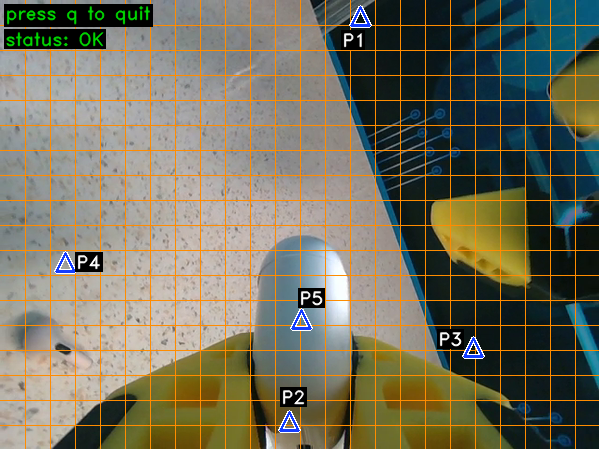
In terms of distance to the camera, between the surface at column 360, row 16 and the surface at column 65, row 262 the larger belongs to the surface at column 360, row 16.
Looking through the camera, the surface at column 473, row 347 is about 635 mm away.
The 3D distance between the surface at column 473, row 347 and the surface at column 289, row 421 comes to 668 mm.
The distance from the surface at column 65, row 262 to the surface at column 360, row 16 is 704 mm.
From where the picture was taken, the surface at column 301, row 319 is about 70 mm away.
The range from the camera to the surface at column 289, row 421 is 70 mm.
